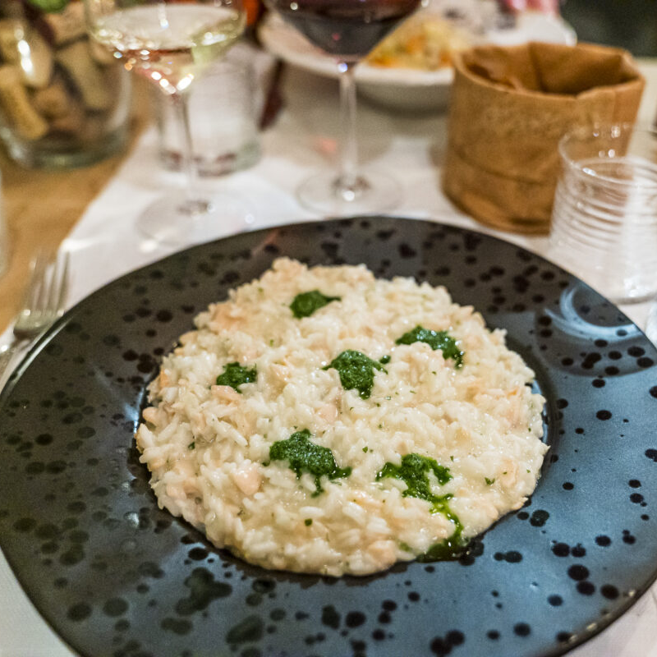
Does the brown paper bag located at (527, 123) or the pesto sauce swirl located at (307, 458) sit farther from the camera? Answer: My answer is the brown paper bag.
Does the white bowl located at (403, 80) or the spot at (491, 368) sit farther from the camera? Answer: My answer is the white bowl located at (403, 80).
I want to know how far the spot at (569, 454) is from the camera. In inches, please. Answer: 16.7 inches, roughly.
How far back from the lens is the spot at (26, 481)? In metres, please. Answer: About 0.397 metres from the camera.
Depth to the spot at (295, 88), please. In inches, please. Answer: It's 32.0 inches away.
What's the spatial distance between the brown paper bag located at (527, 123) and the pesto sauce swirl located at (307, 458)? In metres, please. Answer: About 0.273 metres.
